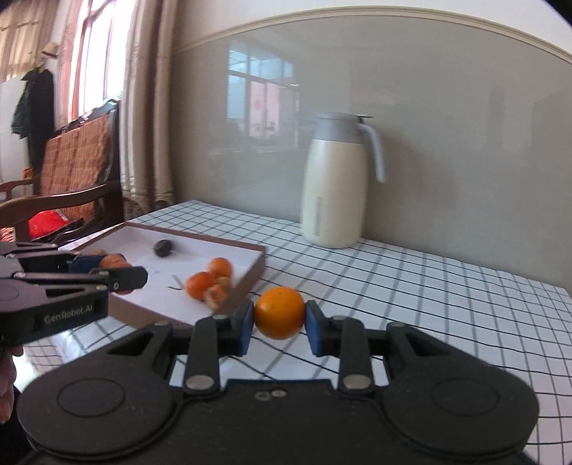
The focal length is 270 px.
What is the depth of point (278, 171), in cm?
68.3
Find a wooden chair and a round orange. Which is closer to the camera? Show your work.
Wooden chair: at (75, 171), depth ≈ 102.1 cm
Round orange: at (279, 316), depth ≈ 13.1 cm
Depths: 13.1 < 102.1
Answer: round orange
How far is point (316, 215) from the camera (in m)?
0.530
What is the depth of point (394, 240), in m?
0.584
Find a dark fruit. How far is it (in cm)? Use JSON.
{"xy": [163, 247], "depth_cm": 46.8}
